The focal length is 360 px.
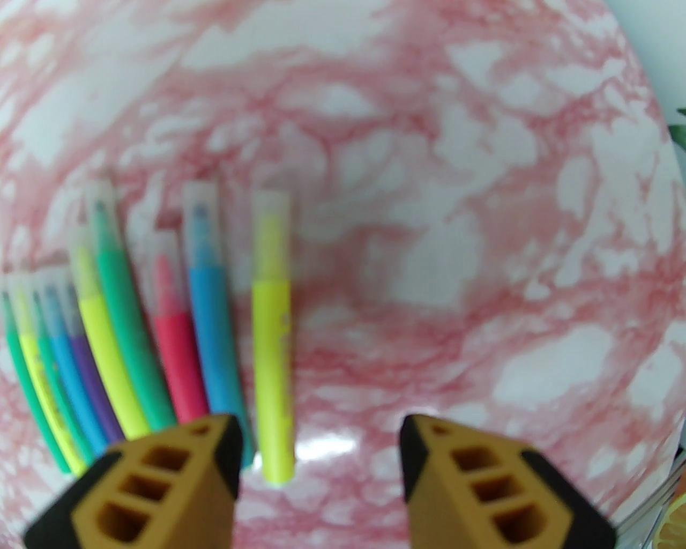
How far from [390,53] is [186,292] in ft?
0.48

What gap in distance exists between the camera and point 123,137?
0.15m

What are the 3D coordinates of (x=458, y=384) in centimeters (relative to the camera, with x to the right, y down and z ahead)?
(6.3, 5.7, 14.8)

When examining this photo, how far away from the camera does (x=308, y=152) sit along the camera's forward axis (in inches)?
5.89

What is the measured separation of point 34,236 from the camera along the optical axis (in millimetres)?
152

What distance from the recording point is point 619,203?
0.15 metres

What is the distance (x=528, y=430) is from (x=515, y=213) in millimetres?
114

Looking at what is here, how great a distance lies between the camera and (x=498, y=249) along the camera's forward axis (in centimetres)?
14.8

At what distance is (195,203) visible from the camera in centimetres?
15.0

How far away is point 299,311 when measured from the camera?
0.15m

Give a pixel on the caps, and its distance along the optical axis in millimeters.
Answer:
(270, 235), 150 millimeters

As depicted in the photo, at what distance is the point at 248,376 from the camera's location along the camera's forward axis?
150mm

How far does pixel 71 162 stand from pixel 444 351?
0.21 metres

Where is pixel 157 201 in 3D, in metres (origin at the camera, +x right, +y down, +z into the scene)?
(-0.075, -0.027, 0.151)

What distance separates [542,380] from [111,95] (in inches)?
10.71
